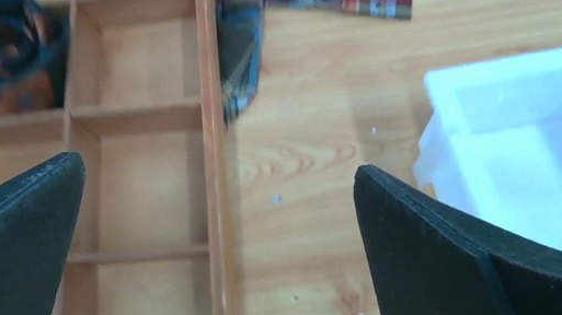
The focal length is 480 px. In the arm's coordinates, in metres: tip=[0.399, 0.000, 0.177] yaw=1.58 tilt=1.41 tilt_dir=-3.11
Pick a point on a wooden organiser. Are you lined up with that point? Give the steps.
Wooden organiser: at (141, 313)
Spot straight below the gripper: (263, 277)
Gap right in the picture: about -0.072 m
Gap up in the picture: about -0.021 m
Picture right, in the arm's axes = (cos(yaw), sin(yaw)) = (cos(1.58), sin(1.58)) = (-0.009, 1.000)
Picture up, in the arm's axes = (-sin(yaw), cos(yaw)) = (-1.000, -0.009)
Move = gap right * picture right + gap up * picture up = -0.072 * (-0.009, 1.000) + (-0.021) * (-1.000, -0.009) = (0.022, -0.072) m
New position = tip + move = (0.399, 0.000) + (0.022, -0.072) = (0.421, -0.072) m
Length of the move = sqrt(0.022^2 + (-0.072)^2) = 0.075 m
Lined up (within 0.02 m)? 0.075 >= 0.02, so no
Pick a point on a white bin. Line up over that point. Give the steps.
White bin: at (548, 143)
Spot straight below the gripper: (263, 277)
Gap right in the picture: about 0.186 m
Gap up in the picture: about 0.078 m
Picture right, in the arm's axes = (cos(yaw), sin(yaw)) = (cos(1.58), sin(1.58)) = (-0.009, 1.000)
Picture up, in the arm's axes = (-sin(yaw), cos(yaw)) = (-1.000, -0.009)
Move = gap right * picture right + gap up * picture up = 0.186 * (-0.009, 1.000) + 0.078 * (-1.000, -0.009) = (-0.080, 0.185) m
New position = tip + move = (0.399, 0.000) + (-0.080, 0.185) = (0.319, 0.185) m
Length of the move = sqrt((-0.080)^2 + 0.185^2) = 0.202 m
Already lined up (within 0.02 m)? 0.202 >= 0.02, so no
